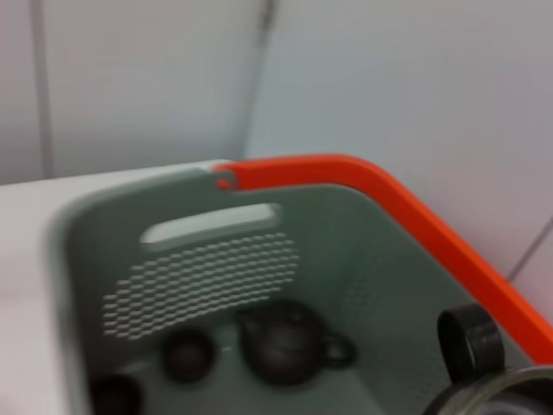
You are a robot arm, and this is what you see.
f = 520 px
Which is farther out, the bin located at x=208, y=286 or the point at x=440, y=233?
bin located at x=208, y=286
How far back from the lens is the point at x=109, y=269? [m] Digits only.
0.373
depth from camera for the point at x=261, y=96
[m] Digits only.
0.703
